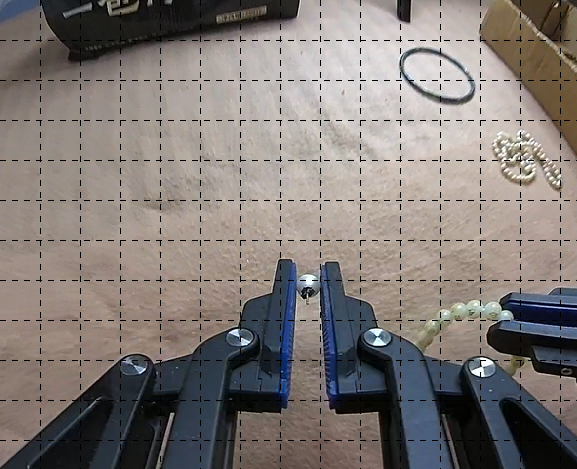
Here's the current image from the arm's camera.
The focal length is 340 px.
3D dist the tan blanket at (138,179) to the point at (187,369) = 154 millimetres
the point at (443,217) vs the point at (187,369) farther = the point at (443,217)
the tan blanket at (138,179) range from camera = 198 millimetres
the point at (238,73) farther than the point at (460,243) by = 52 millimetres
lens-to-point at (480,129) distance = 223 millimetres
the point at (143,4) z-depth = 221 millimetres
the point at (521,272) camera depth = 178 millimetres
